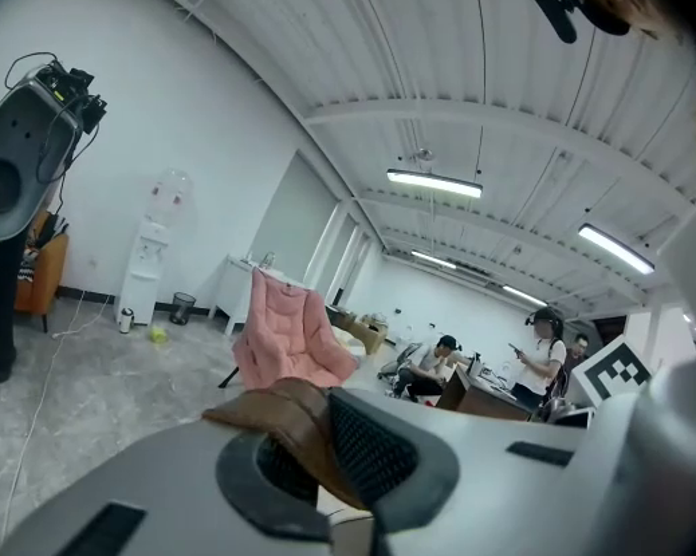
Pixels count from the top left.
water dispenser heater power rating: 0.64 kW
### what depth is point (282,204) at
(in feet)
Maybe 8.7 ft.

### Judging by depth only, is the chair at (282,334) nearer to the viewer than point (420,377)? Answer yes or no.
Yes

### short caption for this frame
Gripper holding brown item in workshop

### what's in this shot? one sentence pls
A tilted wide-angle view of a white-walled workspace with a pink padded chair, a water dispenser, a few people near desks on the right, and a brown item held in a dark gripper up front.

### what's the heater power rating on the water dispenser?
The water dispenser's heater is rated at 0.64 kW.

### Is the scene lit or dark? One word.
Lit

